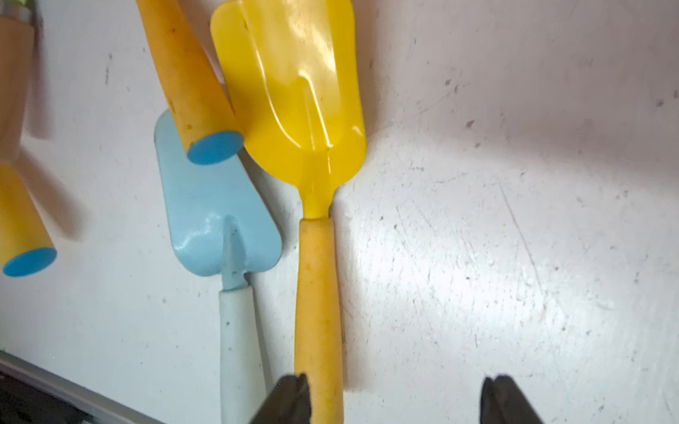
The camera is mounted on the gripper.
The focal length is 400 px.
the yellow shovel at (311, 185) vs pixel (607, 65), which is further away That would be the yellow shovel at (311, 185).
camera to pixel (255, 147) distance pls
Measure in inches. It's about 8.5 in away.
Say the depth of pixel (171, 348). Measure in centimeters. The depth is 29.4 cm.
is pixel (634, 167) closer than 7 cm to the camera No
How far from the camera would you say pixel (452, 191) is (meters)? Estimated at 0.188 m.
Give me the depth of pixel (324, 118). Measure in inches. It's about 7.8 in away.
